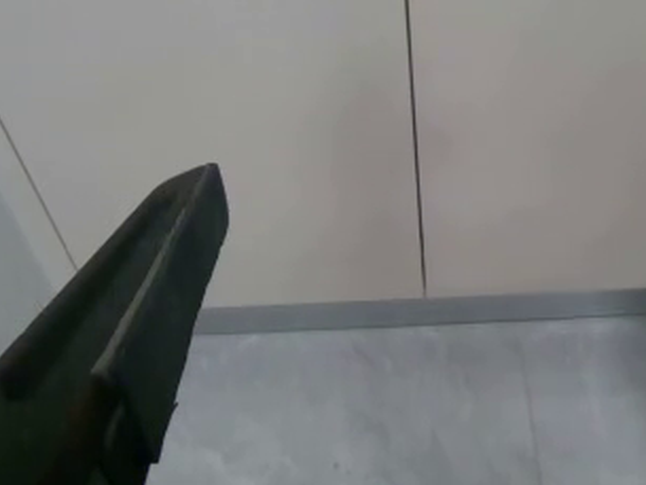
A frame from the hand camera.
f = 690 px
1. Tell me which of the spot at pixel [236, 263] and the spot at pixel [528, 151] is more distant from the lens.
spot at pixel [236, 263]
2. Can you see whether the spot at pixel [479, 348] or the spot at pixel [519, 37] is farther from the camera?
spot at pixel [479, 348]
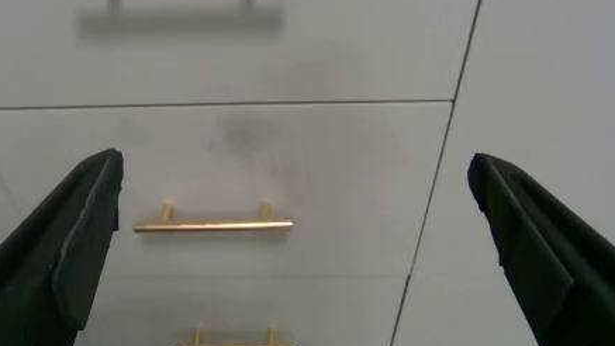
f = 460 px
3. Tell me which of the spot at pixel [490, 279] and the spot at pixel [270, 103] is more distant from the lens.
spot at pixel [490, 279]
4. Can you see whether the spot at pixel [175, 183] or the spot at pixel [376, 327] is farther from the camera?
spot at pixel [376, 327]
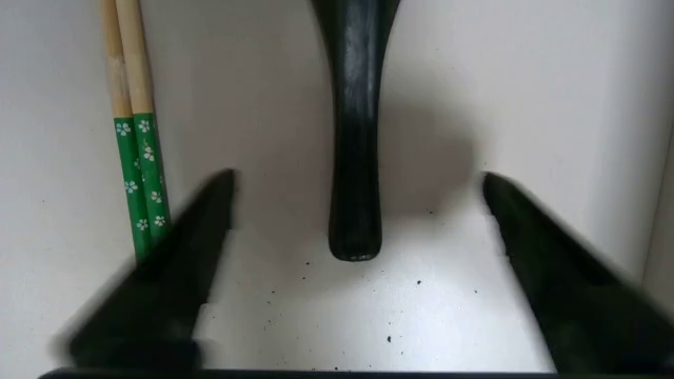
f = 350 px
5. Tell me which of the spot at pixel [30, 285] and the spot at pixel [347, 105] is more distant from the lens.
spot at pixel [30, 285]
